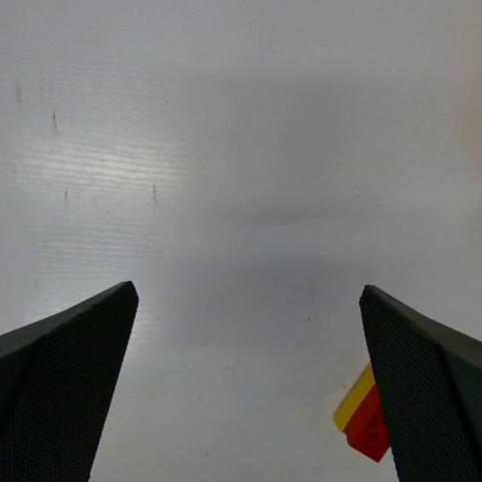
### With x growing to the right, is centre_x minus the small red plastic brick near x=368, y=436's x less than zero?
yes

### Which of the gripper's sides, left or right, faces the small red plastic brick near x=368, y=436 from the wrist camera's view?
right

